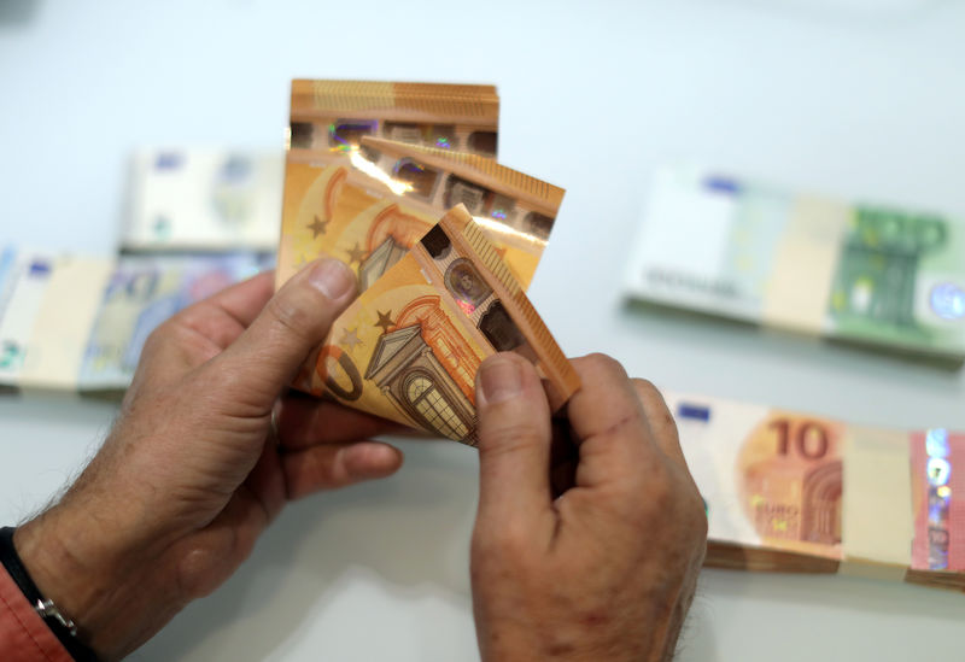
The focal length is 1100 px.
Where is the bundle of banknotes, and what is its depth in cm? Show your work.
Position in the image: (417, 247)
Opposite edges: (370, 85), (472, 443)
Apparent size = sqrt((472 - 370)^2 + (443 - 85)^2) = 372 px
True size ≈ 13.7 cm
Depth = focal length * true size / apparent size = 1100 * 13.7 / 372 = 40.5 cm
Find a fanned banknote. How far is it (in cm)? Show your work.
Position in the image: (434, 334)
Opposite edges: (297, 387), (524, 296)
Apparent size = sqrt((524 - 297)^2 + (387 - 296)^2) = 245 px
True size ≈ 8.6 cm
Depth = focal length * true size / apparent size = 1100 * 8.6 / 245 = 38.6 cm
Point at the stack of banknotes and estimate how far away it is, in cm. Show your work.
Position in the image: (203, 200)
Opposite edges: (128, 206), (280, 193)
Apparent size = sqrt((280 - 128)^2 + (206 - 193)^2) = 153 px
True size ≈ 7.3 cm
Depth = focal length * true size / apparent size = 1100 * 7.3 / 153 = 52.5 cm
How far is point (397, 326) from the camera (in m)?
0.388
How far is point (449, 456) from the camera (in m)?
0.467
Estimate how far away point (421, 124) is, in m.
0.415
